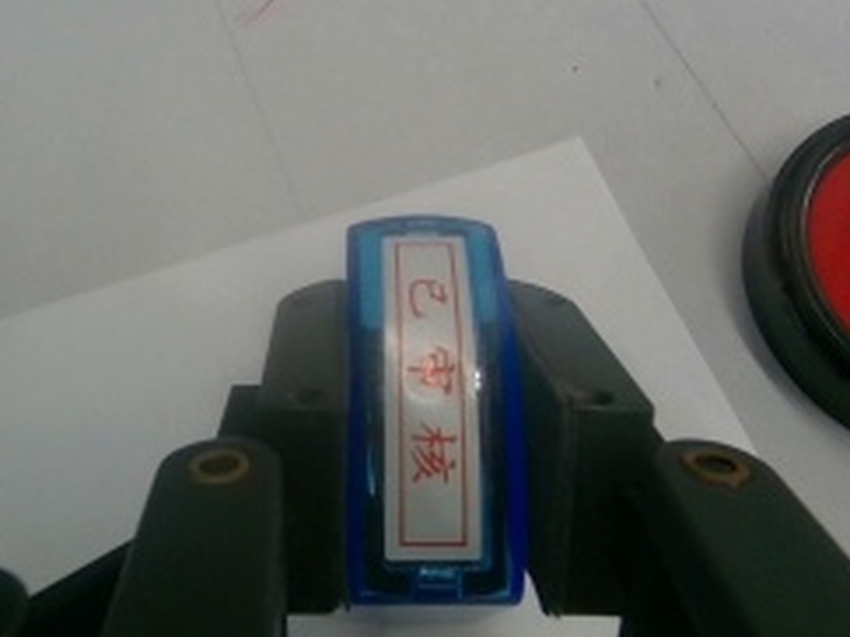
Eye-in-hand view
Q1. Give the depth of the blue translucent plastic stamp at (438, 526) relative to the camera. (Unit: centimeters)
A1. 8.5 centimeters

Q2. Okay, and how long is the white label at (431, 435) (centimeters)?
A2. 3.9 centimeters

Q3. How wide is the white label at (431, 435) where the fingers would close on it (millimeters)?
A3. 11 millimeters

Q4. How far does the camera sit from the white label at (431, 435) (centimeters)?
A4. 8.7 centimeters

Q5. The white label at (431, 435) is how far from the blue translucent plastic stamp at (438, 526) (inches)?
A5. 0.4 inches

